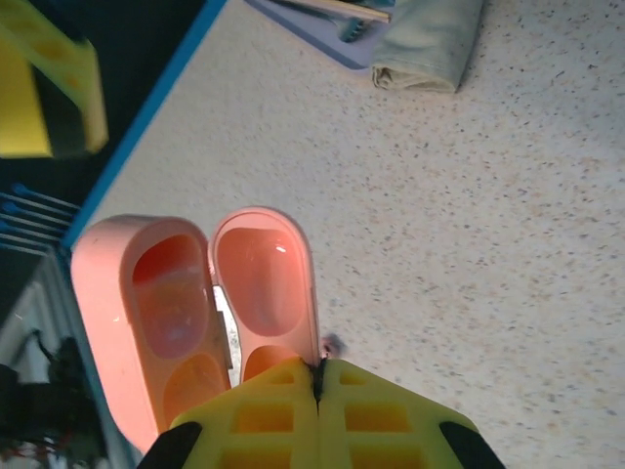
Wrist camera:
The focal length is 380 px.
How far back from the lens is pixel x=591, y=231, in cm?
Approx. 23.8 centimetres.
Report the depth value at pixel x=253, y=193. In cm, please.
Approx. 42.3 centimetres.
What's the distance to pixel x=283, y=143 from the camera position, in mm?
Approx. 417 millimetres.
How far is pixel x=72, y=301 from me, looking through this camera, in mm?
Approx. 594 millimetres.
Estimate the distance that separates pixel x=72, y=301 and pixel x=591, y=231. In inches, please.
Approx. 26.2 inches.
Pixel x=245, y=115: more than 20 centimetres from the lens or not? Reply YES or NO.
YES.
